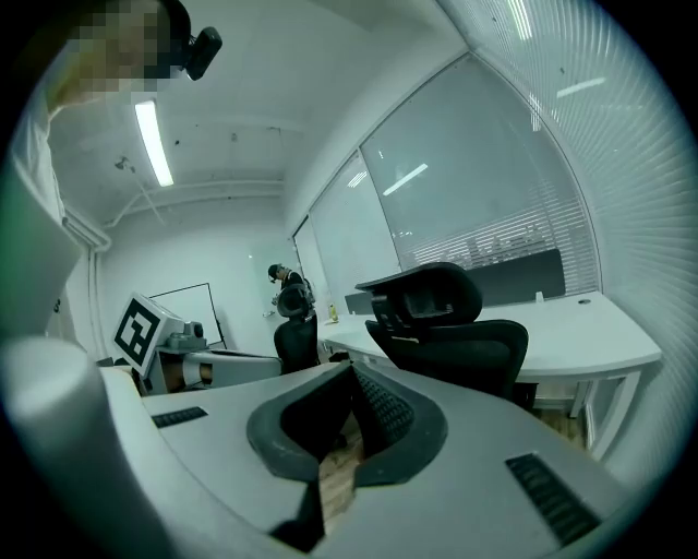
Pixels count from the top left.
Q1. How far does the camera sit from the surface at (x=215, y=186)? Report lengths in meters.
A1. 2.29

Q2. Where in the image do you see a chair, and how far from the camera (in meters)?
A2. (x=447, y=328), 0.32 m

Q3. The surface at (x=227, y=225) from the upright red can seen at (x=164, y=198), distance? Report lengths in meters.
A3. upright red can not found

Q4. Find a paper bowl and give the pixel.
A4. no paper bowl in this image

